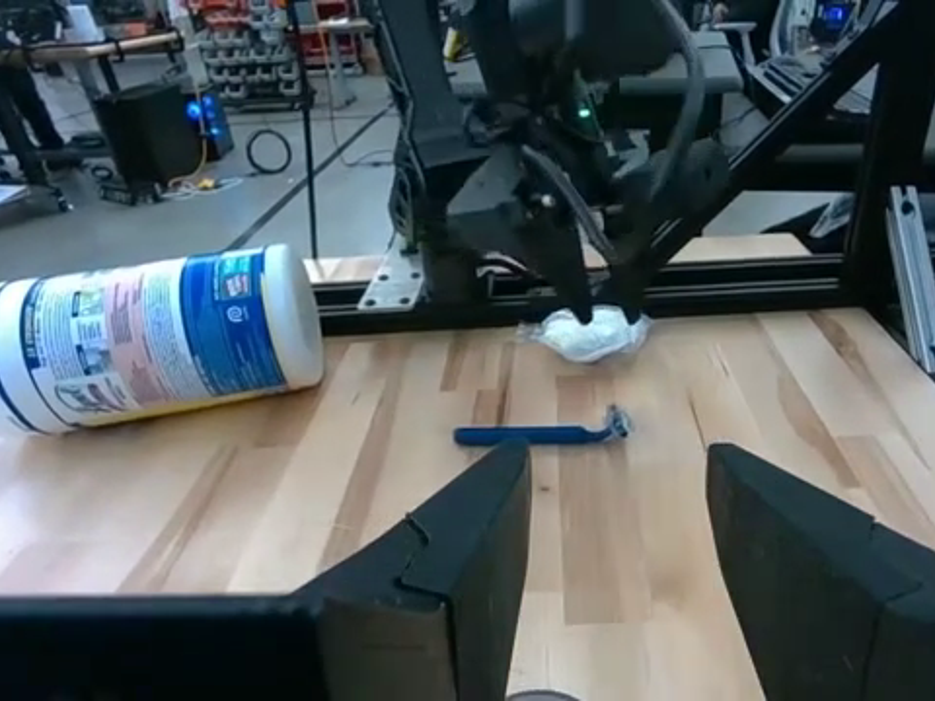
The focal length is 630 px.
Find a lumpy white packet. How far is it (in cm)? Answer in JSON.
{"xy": [587, 335], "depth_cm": 47.2}
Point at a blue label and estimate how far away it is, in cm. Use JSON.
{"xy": [129, 341], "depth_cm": 40.0}
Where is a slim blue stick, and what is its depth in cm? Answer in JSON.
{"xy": [542, 437], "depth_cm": 41.3}
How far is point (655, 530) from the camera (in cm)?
34.6
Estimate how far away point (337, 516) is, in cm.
36.5
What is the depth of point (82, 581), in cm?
33.2
